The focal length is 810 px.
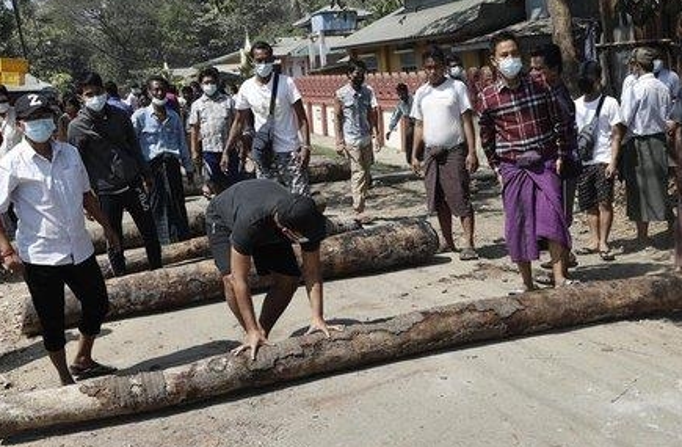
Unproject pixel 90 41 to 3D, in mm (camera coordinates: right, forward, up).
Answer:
(-21687, 70474, 15724)

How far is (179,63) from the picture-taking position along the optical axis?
73.3 metres

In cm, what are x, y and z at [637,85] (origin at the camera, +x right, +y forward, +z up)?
(259, 712, 121)

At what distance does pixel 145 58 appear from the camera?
236 ft

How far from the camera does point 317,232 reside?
4266 millimetres

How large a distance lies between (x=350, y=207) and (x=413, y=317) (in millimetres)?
6576

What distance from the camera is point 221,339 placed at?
574 centimetres

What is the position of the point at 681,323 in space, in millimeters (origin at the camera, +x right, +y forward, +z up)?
(2224, 5315, -656)

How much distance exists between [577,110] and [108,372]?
181 inches

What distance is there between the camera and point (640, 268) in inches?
272

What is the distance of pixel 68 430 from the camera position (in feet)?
14.3

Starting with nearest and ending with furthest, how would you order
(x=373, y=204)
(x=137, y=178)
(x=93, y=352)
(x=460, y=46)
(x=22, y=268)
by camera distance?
(x=22, y=268) → (x=93, y=352) → (x=137, y=178) → (x=373, y=204) → (x=460, y=46)

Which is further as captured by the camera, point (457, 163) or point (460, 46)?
point (460, 46)

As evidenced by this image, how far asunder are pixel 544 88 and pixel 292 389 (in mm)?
2747

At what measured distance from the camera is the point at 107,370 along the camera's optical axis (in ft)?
17.4

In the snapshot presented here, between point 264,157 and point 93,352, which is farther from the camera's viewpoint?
point 264,157

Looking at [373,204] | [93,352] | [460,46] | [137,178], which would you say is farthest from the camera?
[460,46]

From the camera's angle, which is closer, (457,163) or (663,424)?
(663,424)

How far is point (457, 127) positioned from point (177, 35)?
65.0 metres

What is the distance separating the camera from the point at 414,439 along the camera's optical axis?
12.7 ft

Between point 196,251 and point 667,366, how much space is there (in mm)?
4809

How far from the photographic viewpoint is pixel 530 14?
73.4 feet

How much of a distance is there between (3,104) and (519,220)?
18.1 feet
